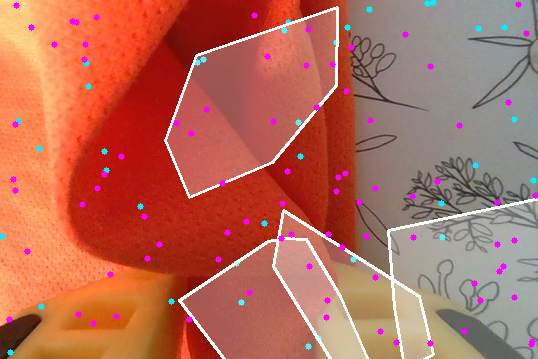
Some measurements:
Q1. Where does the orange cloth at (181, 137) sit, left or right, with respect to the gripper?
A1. Left

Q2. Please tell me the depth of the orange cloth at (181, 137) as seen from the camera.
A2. 0.070 metres

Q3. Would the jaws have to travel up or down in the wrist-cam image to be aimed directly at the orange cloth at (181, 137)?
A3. Up

